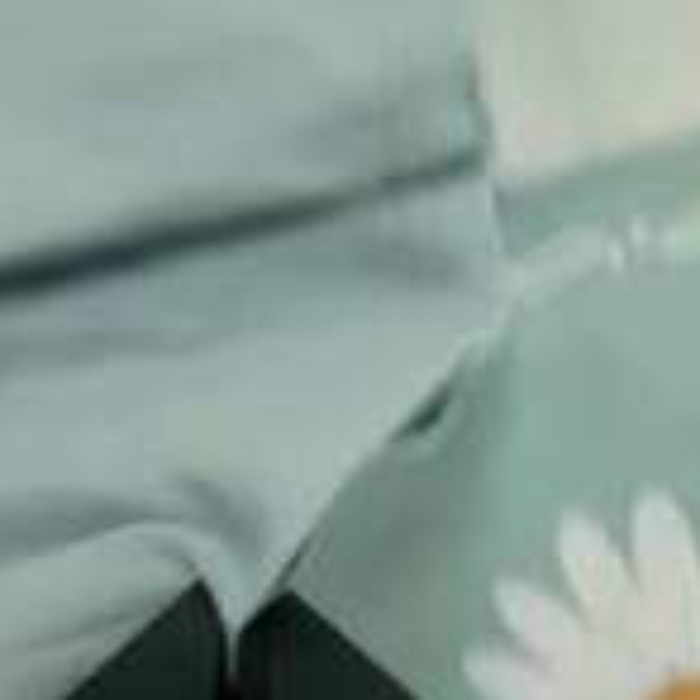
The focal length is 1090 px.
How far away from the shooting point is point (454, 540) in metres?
0.272

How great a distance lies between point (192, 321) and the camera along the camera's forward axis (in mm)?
257

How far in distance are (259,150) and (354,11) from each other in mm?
37

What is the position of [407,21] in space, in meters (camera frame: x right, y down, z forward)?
(0.013, -0.074, 0.253)

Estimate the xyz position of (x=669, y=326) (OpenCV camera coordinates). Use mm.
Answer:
(70, -5, 251)

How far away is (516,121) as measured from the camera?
9.99 inches

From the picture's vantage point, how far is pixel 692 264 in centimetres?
24.8

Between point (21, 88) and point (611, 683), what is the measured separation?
199 mm

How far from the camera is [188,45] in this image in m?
0.252

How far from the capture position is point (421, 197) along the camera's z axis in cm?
26.0

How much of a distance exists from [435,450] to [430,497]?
1.2 cm

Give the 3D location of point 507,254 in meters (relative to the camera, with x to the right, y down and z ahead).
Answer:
(0.036, -0.022, 0.259)

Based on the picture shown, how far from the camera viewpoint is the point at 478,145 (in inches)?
10.11

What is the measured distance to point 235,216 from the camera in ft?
0.841

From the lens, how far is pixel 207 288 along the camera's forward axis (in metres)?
0.257

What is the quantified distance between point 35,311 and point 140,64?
0.063 meters
